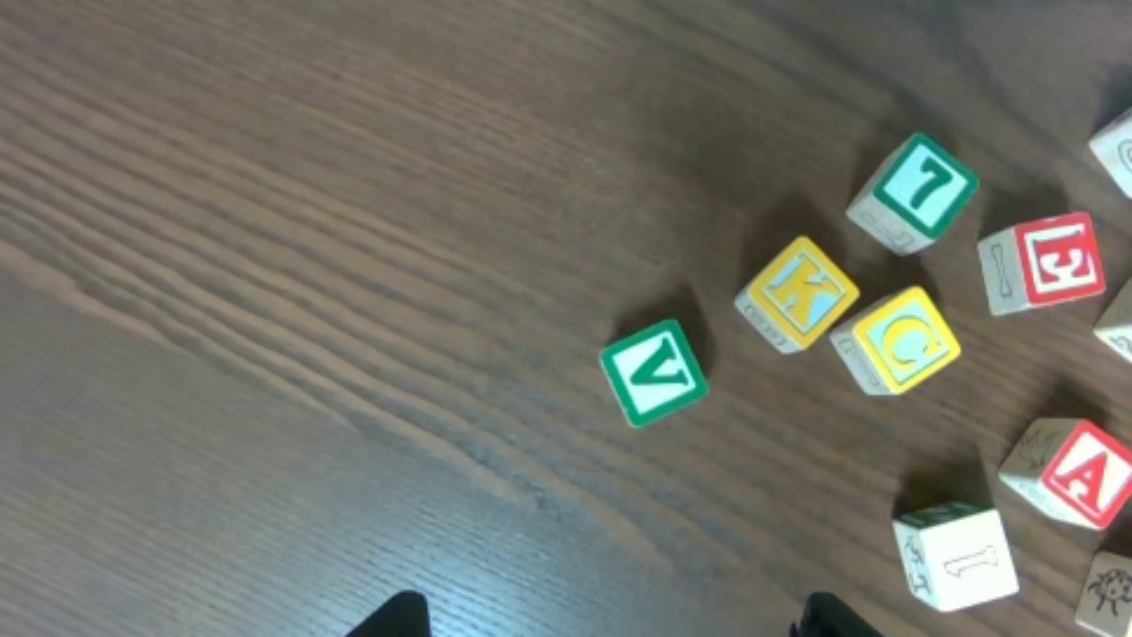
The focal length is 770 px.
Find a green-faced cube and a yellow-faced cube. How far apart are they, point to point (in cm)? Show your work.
Green-faced cube: at (651, 365), depth ≈ 26.9 cm
Yellow-faced cube: at (797, 297), depth ≈ 27.1 cm
Difference in the image plane ≈ 5.7 cm
Depth difference = 27.1 - 26.9 = 0.2 cm
Total distance = √(difference in the image plane² + depth difference²) = √(5.7² + 0.2²) = 5.7 cm
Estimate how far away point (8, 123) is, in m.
0.304
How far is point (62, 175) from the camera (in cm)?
30.3
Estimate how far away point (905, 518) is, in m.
0.292
